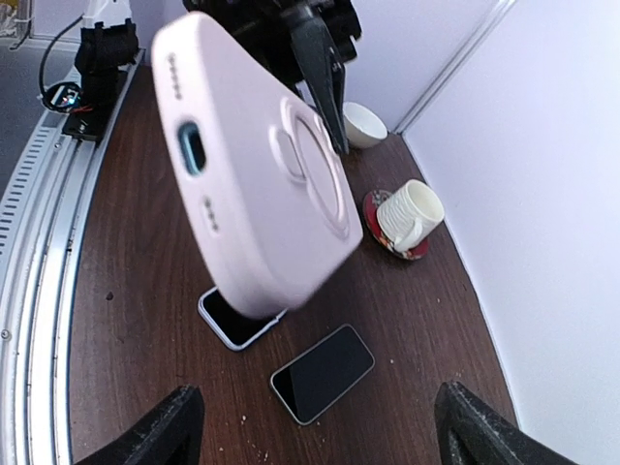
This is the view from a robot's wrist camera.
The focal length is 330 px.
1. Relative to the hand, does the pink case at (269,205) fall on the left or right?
left
